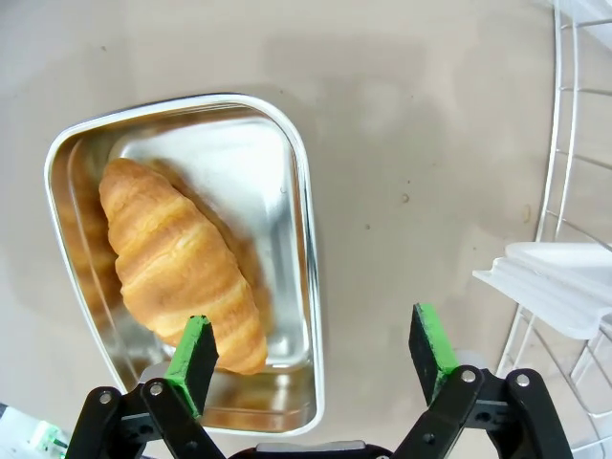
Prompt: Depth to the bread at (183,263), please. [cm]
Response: ~15.9 cm.

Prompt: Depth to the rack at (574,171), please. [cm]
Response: ~16.7 cm.

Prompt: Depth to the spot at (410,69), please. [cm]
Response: ~15.6 cm.

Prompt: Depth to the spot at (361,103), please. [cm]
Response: ~16.5 cm.

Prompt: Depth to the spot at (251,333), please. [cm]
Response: ~18.7 cm.

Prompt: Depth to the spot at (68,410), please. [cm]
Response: ~30.2 cm.

